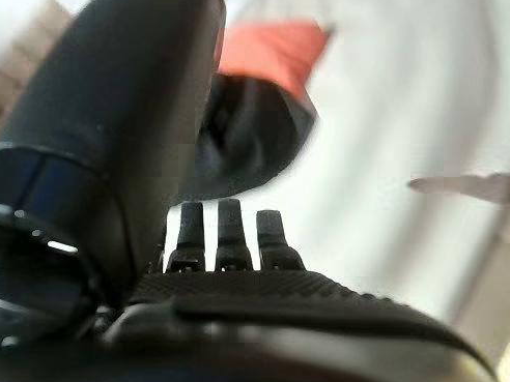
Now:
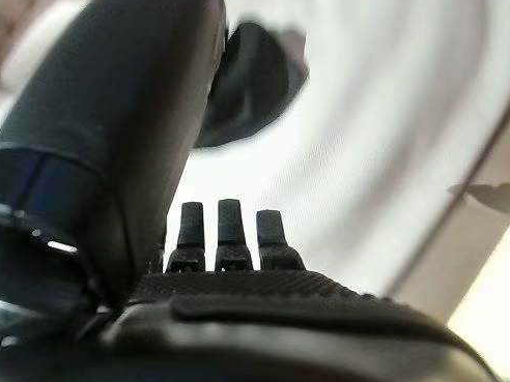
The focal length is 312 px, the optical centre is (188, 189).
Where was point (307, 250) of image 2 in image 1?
hidden
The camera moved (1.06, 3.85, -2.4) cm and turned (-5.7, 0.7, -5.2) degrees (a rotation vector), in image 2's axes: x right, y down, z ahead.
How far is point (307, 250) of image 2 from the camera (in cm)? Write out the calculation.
In image 1: hidden, so can't triangulate
Depth by eye ≈ 38.8 cm
